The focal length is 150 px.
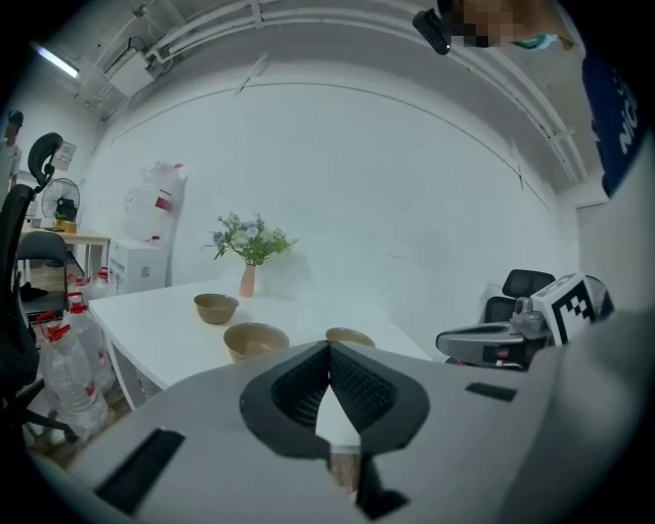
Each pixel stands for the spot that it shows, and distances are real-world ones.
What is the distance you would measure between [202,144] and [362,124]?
1059mm

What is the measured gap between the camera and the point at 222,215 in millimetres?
718

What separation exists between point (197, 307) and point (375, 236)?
0.725m

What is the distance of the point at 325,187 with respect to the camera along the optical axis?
715 mm

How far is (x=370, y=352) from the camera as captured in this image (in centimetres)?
8.7

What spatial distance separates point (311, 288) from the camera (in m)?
0.721

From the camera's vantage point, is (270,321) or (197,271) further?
(197,271)

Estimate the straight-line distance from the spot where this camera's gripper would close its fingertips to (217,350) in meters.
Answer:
0.279

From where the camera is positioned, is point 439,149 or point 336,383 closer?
point 336,383

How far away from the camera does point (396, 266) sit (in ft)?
2.359

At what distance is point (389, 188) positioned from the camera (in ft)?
2.348

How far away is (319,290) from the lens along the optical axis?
0.721 metres

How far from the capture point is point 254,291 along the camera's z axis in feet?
2.252

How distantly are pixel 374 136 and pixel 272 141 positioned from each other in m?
0.577

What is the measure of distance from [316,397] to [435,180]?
3.469ft

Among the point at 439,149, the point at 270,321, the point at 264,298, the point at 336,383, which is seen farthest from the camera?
the point at 439,149

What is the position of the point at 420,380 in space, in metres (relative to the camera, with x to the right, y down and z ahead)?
(0.039, 0.049, 0.050)

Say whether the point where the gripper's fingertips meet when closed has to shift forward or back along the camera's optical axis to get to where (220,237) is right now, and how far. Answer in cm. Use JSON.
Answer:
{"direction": "forward", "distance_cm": 33.5}

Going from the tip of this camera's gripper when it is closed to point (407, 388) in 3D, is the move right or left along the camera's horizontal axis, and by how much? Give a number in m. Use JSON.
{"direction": "right", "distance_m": 0.024}

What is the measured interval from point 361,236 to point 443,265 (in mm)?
485

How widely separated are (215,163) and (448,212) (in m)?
1.402

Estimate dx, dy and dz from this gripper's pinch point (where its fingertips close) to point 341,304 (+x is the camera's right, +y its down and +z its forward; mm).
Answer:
(60, 141, 612)

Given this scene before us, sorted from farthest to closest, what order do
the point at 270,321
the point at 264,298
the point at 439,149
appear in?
the point at 439,149
the point at 264,298
the point at 270,321

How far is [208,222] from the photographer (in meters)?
0.719

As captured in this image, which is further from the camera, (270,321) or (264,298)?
(264,298)

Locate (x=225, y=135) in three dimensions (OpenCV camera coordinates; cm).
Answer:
(-65.4, -83.0, 71.5)

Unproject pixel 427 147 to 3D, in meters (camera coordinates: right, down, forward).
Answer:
(0.613, -0.712, 0.713)
